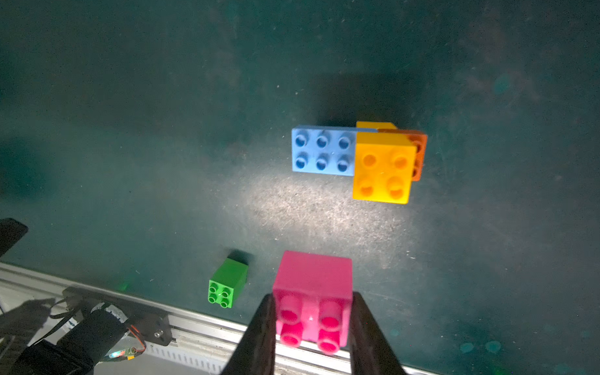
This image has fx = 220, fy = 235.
Input: The surface at (301, 370) and the surface at (541, 221): which of them is farther from the lens?
Output: The surface at (301, 370)
Input: Let me know the depth of the surface at (441, 52). A rough figure will do.
Output: 18cm
Input: Which one is farther, camera-wise: the surface at (293, 323) or the surface at (193, 113)?
Output: The surface at (193, 113)
Input: Estimate the camera's range to the surface at (90, 6). A rough figure will do.
Output: 23cm
Input: Guess how far the surface at (273, 362) is from the lens. A rough figure will do.
Output: 9cm
Input: How far is the surface at (441, 52) away from the surface at (273, 362)? A rough figure will do.
Output: 23cm
